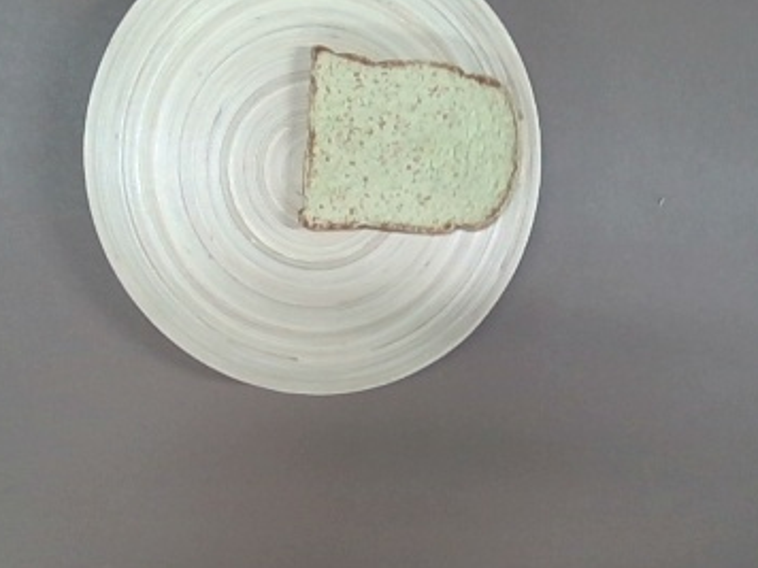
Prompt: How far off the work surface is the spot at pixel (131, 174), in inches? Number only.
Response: 1

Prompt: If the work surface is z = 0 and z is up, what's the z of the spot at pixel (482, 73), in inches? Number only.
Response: 2

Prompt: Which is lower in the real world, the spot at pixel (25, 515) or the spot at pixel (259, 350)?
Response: spot at pixel (25, 515)

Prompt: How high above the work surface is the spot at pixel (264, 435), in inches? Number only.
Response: 0

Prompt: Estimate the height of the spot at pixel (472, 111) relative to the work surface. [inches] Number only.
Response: 2

